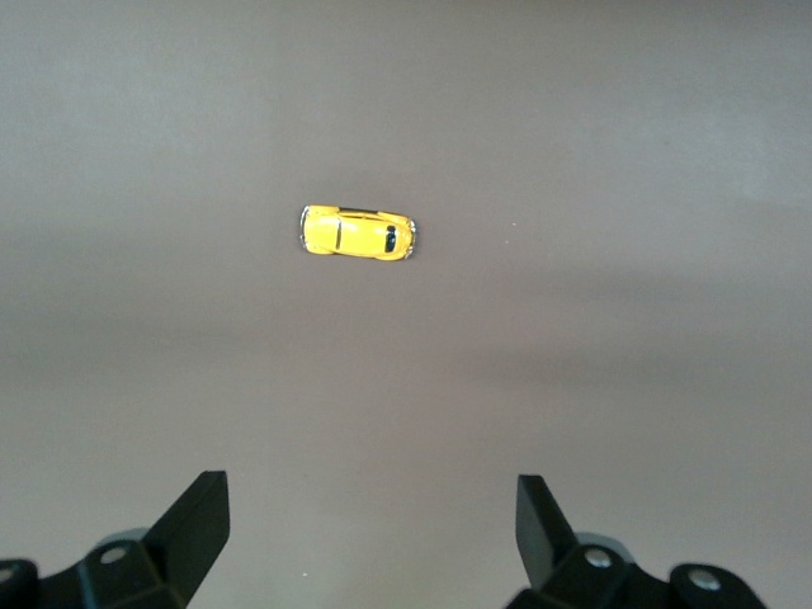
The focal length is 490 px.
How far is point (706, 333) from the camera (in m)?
0.527
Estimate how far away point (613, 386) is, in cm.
54.3
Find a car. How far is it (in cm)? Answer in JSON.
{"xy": [382, 235], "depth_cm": 46.1}
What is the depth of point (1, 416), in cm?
54.6
